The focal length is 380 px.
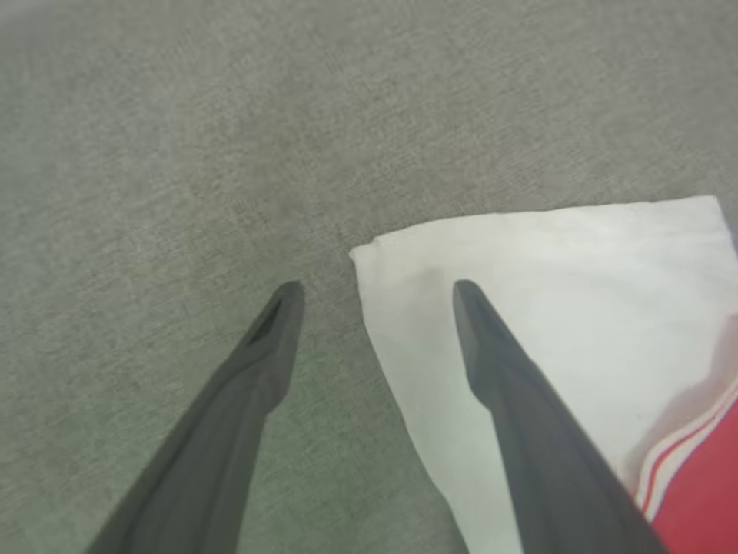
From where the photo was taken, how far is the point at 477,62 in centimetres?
13.7

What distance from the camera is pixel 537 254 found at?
129 millimetres

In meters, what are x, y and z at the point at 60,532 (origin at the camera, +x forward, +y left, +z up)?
(0.118, 0.096, -0.079)

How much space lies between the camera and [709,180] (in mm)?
139

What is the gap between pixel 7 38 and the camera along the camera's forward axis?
136 millimetres

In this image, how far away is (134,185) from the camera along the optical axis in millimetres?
128

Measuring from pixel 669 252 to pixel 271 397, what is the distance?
0.487ft

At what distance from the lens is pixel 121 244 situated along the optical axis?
12.6cm

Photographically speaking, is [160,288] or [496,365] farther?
[160,288]

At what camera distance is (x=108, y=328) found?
12.3cm

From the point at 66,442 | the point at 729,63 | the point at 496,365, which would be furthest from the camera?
the point at 729,63

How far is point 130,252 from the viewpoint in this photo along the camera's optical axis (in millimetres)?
126

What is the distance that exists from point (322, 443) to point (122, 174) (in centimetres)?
11.1

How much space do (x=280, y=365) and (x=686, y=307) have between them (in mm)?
149

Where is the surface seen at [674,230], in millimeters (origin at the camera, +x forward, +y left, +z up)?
(134, -117, 18)

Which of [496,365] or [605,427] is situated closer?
[496,365]

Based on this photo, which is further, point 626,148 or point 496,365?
point 626,148

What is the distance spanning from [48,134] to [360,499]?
162 millimetres

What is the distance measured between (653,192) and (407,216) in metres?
0.098

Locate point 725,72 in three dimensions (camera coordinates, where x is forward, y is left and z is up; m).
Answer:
(0.144, -0.154, 0.088)

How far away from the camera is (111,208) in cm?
12.7

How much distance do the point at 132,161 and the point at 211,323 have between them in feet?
0.201

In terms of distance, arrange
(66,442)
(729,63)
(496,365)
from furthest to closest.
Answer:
(729,63) → (66,442) → (496,365)
